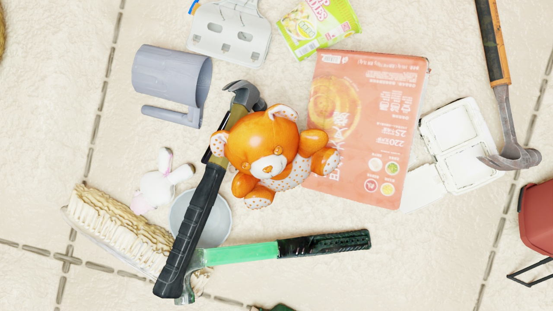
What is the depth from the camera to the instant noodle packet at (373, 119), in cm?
60.0
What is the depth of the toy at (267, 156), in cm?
55.7
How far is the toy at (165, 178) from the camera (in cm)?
66.1
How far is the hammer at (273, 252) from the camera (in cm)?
62.7
